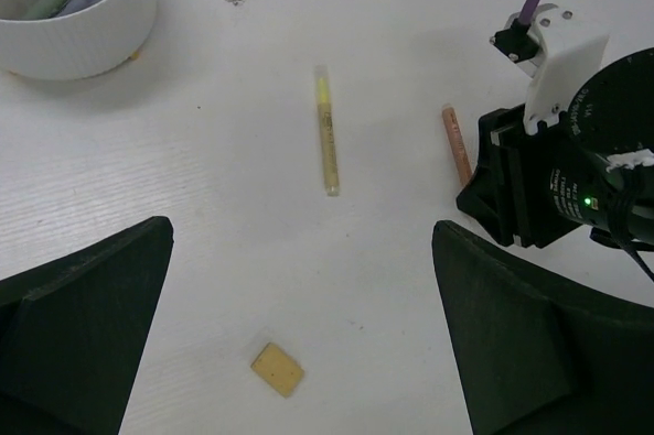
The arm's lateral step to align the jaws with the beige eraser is 2.4 centimeters left.
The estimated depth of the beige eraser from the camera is 30.3 centimeters.
